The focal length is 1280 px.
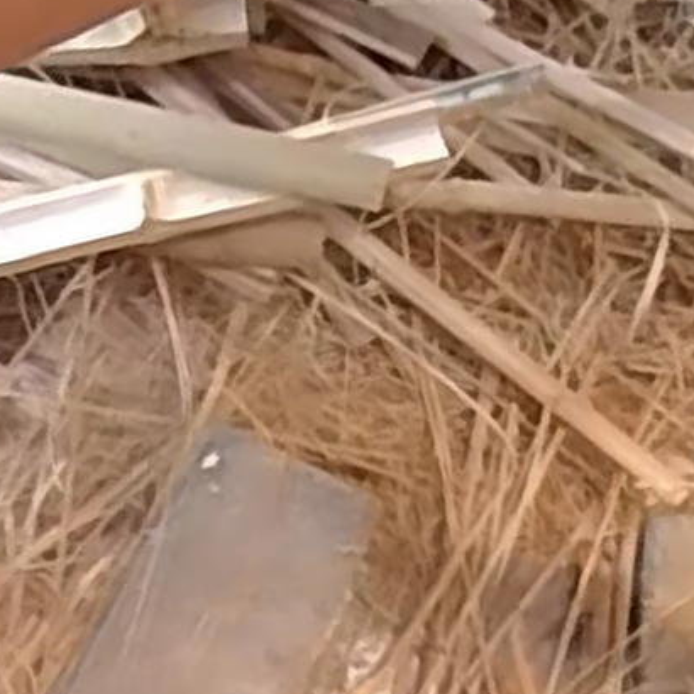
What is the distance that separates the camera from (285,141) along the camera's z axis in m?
0.653

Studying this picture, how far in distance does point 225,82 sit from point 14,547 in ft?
0.935

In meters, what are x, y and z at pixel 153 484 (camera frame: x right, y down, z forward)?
(-0.103, 0.073, 0.677)

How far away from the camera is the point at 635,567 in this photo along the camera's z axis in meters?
0.678

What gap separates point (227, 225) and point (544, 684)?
0.938 ft

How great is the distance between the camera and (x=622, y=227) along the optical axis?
2.437 ft

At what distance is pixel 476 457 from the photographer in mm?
710

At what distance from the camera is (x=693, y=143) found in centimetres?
74.7

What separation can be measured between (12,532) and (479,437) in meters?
0.258

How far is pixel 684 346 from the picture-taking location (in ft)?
2.376

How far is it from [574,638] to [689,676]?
0.205 ft

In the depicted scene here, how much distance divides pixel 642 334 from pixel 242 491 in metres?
0.253

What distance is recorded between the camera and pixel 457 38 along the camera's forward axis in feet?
2.473

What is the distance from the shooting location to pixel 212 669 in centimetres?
63.9

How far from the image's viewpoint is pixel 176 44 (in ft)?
2.354

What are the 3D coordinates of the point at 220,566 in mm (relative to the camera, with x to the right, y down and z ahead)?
(-64, 112, 648)

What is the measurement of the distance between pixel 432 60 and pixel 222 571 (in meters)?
0.317

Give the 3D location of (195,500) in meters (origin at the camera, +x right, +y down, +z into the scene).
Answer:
(-0.078, 0.079, 0.657)
